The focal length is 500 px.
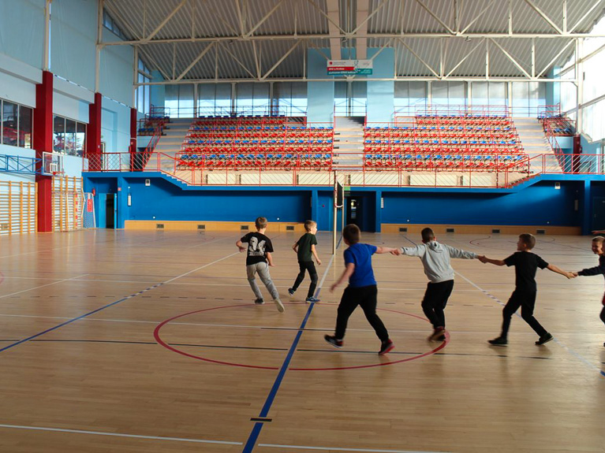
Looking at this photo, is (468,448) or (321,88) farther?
(321,88)

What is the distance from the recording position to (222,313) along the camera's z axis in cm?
815

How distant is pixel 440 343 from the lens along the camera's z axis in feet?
21.4

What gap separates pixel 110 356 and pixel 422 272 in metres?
9.50

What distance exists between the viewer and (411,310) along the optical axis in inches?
340

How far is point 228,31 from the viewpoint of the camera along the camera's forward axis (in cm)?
3365

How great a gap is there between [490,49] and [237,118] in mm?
19410

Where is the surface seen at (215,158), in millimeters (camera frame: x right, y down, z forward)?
(-5932, -4639, 34460)

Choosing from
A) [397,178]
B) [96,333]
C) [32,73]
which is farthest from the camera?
[397,178]

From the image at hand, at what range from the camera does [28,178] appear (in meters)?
25.7

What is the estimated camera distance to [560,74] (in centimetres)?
3844

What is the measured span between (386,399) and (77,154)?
3017 centimetres

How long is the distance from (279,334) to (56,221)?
25219 millimetres

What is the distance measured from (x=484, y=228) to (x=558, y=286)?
2033 centimetres

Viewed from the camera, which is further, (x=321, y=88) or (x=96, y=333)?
(x=321, y=88)

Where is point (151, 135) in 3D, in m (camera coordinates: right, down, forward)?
(-11.35, -6.83, 37.95)

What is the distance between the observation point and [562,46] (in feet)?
121

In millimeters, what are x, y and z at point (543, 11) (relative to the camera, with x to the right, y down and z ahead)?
(15382, -13723, 32149)

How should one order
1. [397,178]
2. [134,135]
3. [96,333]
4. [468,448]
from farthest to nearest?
[134,135] → [397,178] → [96,333] → [468,448]

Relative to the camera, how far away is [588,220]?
1165 inches

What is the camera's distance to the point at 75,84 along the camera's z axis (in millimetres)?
29198

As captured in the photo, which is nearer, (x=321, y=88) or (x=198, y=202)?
(x=198, y=202)

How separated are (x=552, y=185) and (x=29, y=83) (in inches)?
1163
